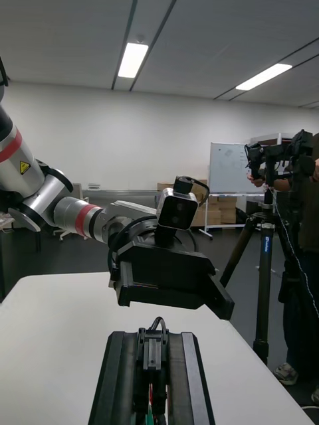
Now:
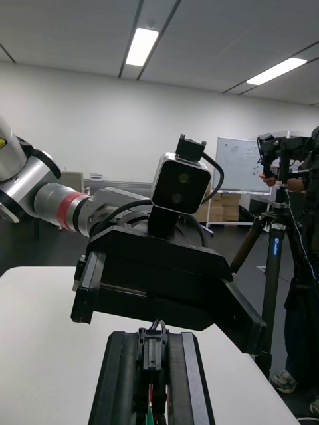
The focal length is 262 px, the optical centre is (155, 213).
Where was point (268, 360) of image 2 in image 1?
[265, 348]
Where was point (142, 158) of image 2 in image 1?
[138, 166]
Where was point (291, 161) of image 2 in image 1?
[277, 163]
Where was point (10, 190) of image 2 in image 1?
[33, 205]
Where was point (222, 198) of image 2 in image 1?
[219, 202]
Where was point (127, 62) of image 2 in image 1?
[120, 75]
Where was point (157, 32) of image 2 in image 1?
[147, 46]
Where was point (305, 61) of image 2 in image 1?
[290, 66]
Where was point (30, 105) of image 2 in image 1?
[27, 121]
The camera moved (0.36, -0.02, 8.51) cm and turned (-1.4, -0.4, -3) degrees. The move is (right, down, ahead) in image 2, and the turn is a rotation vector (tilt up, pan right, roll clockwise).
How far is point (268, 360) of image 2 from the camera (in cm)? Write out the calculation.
In image 1: (265, 348)
Lens distortion: small
Without the rotation = (265, 348) rotated by (1.4, 0.4, 3) degrees = (259, 346)
Parallax in y = 346 - 360 = -14 px
Pixels from centre = 346 - 213 = 133 px
Depth = (focal length · move down - pixels from centre · move ahead) / parallax = (262 · (-0.02) - 133 · 8.51) / (-14) = (-5.24 - 1131.83) / (-14) = -1137.07 / (-14) = 81.2 cm
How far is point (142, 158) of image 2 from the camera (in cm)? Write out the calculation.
In image 1: (138, 166)
Lens distortion: small
Without the rotation = (138, 166) rotated by (1.4, 0.4, 3) degrees = (142, 159)
Parallax in y = 159 - 158 = 1 px, too small to triangulate
Depth by eye ≈ 478.3 cm
